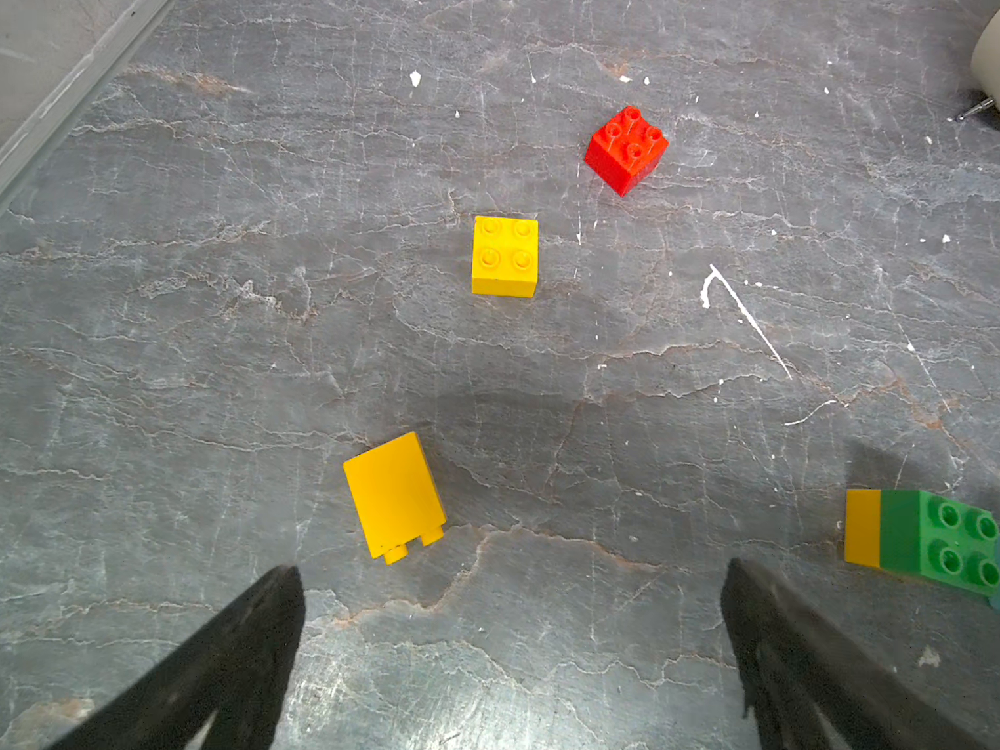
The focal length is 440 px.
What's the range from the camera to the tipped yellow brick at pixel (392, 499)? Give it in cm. 18.1 centimeters
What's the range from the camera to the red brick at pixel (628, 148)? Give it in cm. 23.5 centimeters
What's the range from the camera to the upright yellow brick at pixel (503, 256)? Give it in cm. 21.3 centimeters
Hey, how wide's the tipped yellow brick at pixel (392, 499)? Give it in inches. 1.3 inches
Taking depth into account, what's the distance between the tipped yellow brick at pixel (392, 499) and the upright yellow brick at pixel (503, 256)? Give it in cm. 11.4 centimeters
